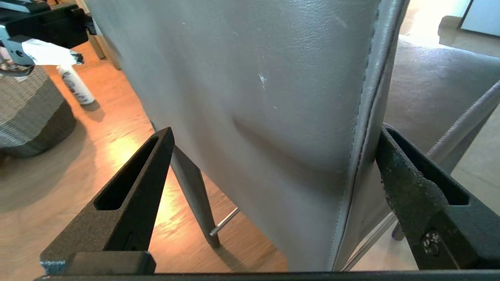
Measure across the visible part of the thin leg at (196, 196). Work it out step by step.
Physical size ≈ 4.7 cm
Opposite edges: (187, 201), (206, 192)
Size in the image = √((206 - 187)² + (201 - 192)²) = 21 px
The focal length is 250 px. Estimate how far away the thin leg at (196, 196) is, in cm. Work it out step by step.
Distance = focal length · physical size / size in the image = 250 · 4.7 / 21 = 56.0 cm
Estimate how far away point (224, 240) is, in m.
0.783
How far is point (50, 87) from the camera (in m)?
1.219
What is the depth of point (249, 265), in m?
0.725
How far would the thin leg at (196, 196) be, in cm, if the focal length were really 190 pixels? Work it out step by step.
Distance = focal length · physical size / size in the image = 190 · 4.7 / 21 = 42.5 cm
